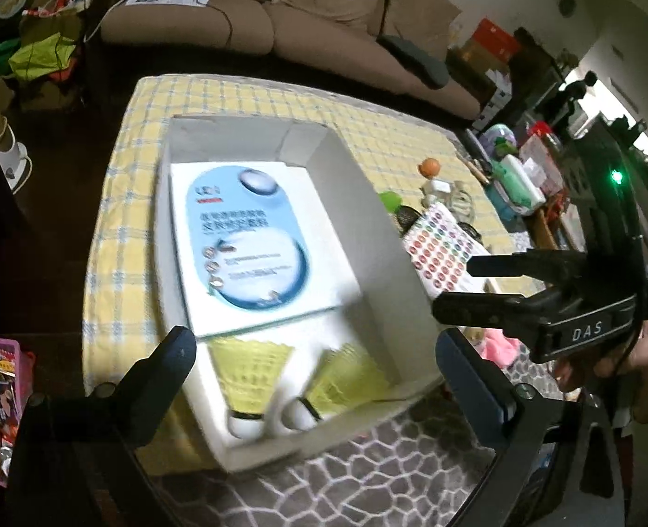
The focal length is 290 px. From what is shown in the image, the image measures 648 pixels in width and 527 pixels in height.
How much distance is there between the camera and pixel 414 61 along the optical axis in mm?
992

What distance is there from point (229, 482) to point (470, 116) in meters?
1.762

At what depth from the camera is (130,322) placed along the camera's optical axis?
0.196 m

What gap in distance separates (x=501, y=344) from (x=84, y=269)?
2.911 ft

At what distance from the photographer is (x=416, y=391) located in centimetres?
20.5

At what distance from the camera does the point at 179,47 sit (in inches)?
24.02

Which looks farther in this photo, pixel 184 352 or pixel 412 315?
pixel 412 315

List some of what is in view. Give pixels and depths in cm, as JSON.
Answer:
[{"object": "brown sofa", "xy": [294, 9], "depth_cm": 88.0}, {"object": "flat white-and-blue printed pack", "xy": [248, 232], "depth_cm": 25.2}, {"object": "grey patterned mat", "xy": [340, 483], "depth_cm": 20.1}, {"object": "white cardboard box", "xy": [375, 209], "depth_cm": 28.4}, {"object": "yellow checked tablecloth", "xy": [132, 237], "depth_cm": 22.7}]

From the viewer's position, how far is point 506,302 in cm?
11.5

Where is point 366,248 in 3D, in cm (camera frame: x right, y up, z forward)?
(4.3, 1.5, 29.4)

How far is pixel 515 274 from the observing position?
0.641ft

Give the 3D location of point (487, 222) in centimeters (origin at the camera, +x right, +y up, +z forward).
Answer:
(35.1, 8.3, 54.0)

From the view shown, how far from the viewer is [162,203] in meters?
0.202

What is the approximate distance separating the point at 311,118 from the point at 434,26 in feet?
5.093

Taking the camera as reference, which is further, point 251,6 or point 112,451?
point 251,6

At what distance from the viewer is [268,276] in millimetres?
240

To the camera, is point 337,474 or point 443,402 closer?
point 337,474

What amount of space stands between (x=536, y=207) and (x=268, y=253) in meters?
0.765
